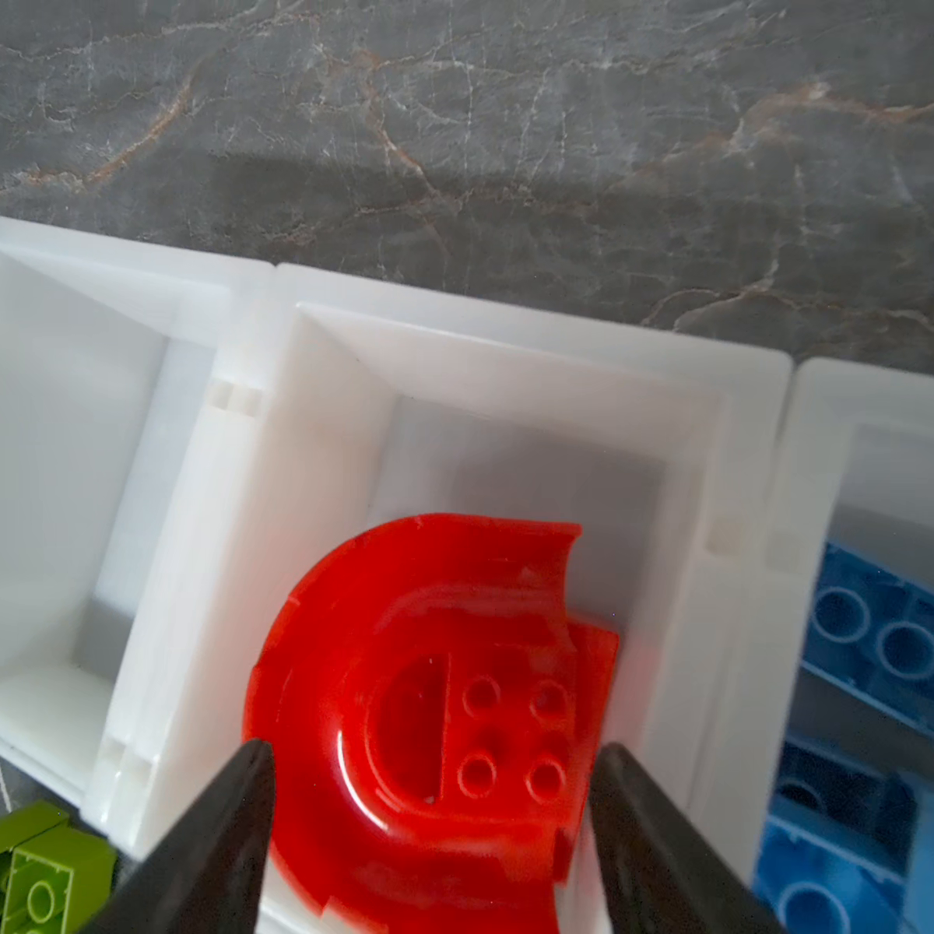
Q: left/right distance from the fingertips to the red arch near (416, 647)
A: left by 0.4 cm
Q: Teleop check — nudging the hand 7 cm forward, would it still be short of the red arch near (416, 647)? True or false?
A: false
